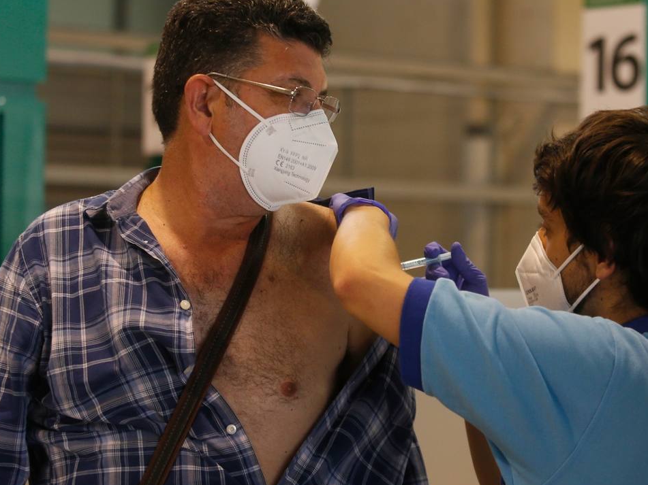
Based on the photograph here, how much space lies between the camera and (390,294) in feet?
4.05

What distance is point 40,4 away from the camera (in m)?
2.15

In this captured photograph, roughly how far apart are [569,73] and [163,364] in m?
5.35

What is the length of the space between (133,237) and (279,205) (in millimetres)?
226

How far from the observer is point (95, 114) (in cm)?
669

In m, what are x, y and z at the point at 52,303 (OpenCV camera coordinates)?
(-0.40, 0.09, 1.59)

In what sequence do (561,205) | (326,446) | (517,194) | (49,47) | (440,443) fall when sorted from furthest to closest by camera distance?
1. (517,194)
2. (49,47)
3. (440,443)
4. (326,446)
5. (561,205)

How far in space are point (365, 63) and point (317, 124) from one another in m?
4.22

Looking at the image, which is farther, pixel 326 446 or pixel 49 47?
pixel 49 47

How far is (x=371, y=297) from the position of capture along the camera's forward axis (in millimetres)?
1256

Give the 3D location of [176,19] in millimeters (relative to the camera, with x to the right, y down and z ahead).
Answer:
(-235, -356, 1743)

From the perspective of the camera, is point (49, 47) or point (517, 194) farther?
point (517, 194)

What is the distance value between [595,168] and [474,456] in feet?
1.73

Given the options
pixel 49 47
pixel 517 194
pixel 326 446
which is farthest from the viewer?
pixel 517 194

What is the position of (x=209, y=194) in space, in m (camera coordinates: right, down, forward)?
(-0.18, -0.08, 1.70)

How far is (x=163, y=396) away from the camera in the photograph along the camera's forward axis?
157 centimetres

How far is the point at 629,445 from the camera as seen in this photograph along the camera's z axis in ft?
3.98

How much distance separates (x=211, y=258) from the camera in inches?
67.8

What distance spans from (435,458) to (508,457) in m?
0.93

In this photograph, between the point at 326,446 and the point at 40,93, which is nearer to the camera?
the point at 326,446

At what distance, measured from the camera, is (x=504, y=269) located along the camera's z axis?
6.72 m

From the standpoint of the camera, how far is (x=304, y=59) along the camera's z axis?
1.70 m

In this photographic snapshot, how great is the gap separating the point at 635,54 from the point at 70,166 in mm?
2916
